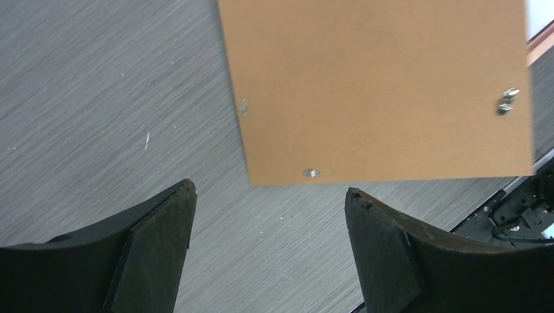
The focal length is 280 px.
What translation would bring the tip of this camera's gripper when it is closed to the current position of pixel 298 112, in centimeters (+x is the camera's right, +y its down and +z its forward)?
(2.9, -7.2, 18.9)

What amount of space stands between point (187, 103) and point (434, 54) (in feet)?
0.983

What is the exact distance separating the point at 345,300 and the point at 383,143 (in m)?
0.249

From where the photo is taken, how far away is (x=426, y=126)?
278 millimetres

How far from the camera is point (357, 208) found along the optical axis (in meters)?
0.126

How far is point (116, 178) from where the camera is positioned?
387mm

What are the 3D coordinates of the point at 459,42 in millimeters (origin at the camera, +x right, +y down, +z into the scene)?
(164, -104, 251)

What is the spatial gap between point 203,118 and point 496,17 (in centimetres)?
33.2

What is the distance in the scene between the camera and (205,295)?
0.397m

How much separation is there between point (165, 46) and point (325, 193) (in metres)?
0.302

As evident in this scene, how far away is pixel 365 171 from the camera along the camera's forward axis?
31.7 cm

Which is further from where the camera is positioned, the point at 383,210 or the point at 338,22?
the point at 338,22

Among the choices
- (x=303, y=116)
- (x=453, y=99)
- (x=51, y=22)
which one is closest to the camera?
(x=453, y=99)

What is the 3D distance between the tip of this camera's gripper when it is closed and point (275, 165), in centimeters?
22.1

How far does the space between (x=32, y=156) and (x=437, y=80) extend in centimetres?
50.3

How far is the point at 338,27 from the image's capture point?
0.296 m

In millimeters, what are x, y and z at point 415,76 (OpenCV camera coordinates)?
(135, -78, 273)

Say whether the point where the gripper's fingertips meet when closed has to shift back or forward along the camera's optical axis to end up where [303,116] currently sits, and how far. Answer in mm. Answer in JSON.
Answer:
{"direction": "forward", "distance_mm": 187}

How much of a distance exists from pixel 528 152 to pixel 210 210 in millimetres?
357

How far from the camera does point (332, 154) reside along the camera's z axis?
33.0cm

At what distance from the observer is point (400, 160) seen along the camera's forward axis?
297 mm

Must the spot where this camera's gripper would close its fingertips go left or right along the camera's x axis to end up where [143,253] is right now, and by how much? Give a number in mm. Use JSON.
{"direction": "left", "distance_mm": 39}

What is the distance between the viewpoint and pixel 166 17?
38.4cm

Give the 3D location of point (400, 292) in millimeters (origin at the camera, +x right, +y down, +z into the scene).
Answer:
(36, 40, 82)

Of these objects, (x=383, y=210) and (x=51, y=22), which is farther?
(x=51, y=22)

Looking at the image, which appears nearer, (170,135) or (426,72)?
(426,72)

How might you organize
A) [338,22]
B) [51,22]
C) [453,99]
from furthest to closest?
[51,22] > [338,22] > [453,99]
